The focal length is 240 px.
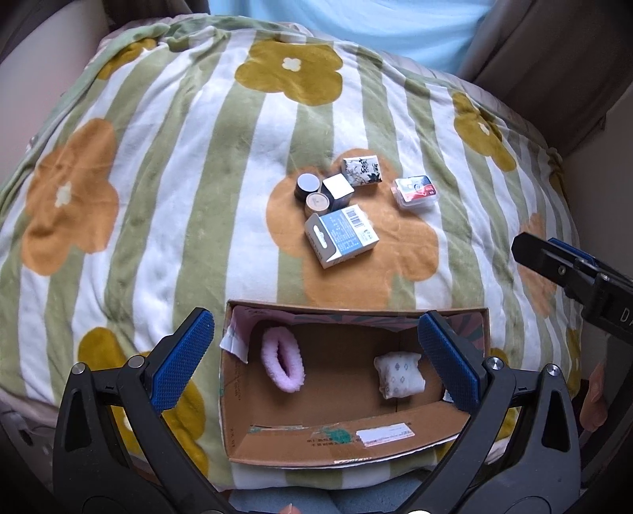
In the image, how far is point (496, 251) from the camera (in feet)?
1.38

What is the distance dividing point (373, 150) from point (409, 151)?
0.09 m

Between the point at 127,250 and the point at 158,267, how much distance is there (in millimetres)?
71

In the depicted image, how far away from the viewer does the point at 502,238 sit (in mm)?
437

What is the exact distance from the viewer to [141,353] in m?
0.26

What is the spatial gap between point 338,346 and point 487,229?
39.8cm

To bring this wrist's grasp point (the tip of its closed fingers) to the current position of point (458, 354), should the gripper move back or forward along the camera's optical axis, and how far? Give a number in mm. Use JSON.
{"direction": "back", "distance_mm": 58}

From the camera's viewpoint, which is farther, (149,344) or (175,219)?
(175,219)

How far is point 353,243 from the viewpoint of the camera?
0.35m

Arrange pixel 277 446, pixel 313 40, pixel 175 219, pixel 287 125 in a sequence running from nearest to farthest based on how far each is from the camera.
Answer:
pixel 277 446 < pixel 175 219 < pixel 287 125 < pixel 313 40

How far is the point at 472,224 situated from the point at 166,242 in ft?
1.85

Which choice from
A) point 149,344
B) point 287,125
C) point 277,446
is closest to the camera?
point 277,446

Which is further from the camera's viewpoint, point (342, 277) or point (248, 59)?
point (248, 59)

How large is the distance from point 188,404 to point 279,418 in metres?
0.13

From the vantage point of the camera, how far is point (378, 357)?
0.32 meters

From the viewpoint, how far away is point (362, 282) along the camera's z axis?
0.36 meters

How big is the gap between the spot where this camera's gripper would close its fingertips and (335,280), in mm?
225

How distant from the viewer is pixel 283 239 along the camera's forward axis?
363 millimetres

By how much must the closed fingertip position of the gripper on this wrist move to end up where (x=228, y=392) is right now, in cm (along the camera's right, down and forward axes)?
(-9.3, 12.1, 7.9)

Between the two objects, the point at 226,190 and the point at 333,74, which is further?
the point at 333,74

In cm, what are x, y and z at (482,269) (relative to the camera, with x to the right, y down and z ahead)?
(32.5, 4.9, 39.8)

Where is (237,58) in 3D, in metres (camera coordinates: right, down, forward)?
(-0.201, -0.471, 0.459)

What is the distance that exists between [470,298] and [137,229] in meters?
0.59

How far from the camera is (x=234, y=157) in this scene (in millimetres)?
387

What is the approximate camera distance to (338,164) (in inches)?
16.43

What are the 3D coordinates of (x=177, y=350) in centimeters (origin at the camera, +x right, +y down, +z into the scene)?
(-5.2, 4.0, 7.4)

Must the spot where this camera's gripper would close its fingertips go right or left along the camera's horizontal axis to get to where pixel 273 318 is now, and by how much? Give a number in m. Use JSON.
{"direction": "left", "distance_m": 0.054}
